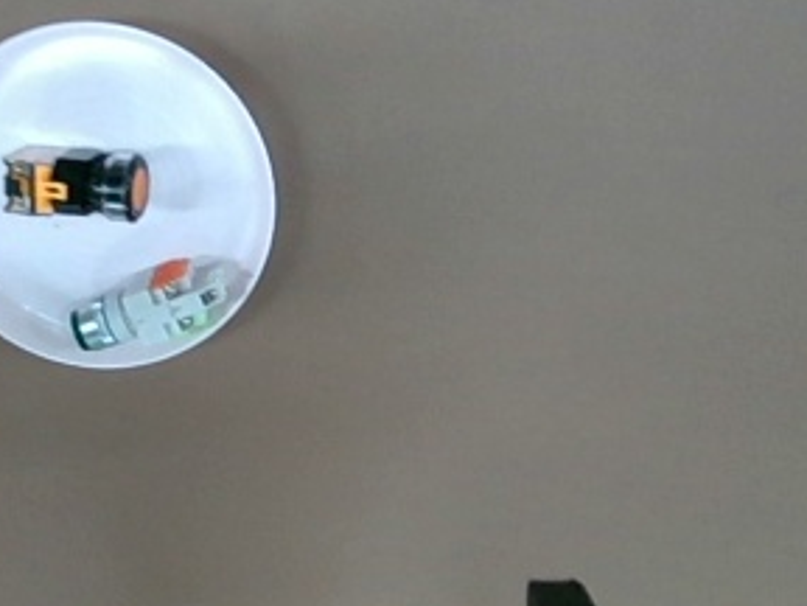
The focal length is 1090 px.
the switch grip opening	3.5 centimeters.
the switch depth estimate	53.4 centimeters.
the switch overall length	7.2 centimeters.
